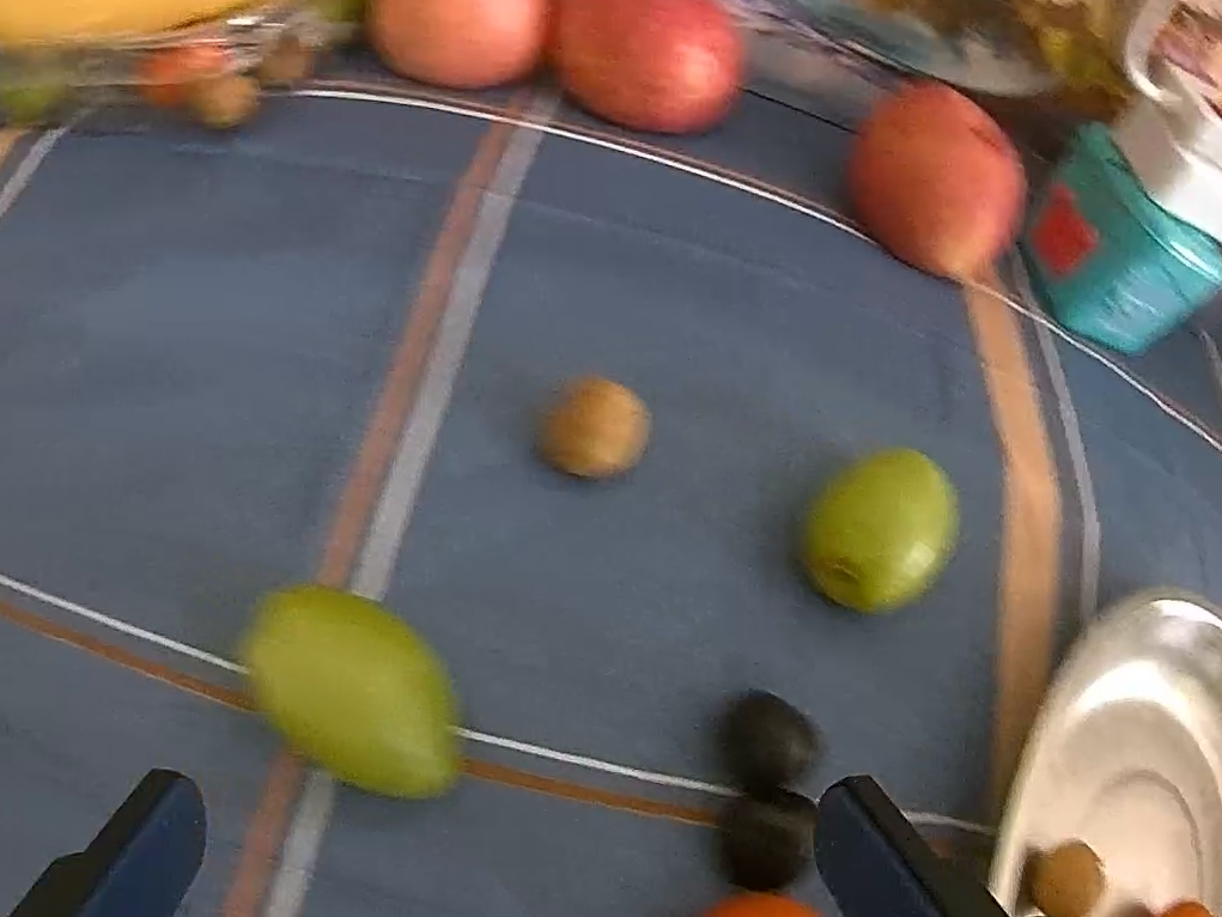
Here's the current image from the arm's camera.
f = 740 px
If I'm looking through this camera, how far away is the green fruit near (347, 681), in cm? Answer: 14.1 centimetres
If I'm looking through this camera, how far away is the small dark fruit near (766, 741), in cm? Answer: 15.8 centimetres
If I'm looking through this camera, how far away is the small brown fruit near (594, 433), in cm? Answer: 18.2 centimetres
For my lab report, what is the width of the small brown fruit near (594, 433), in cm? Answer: 2.6 centimetres
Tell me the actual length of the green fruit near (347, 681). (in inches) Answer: 2.0 inches
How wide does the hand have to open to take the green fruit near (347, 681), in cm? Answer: 3.4 centimetres
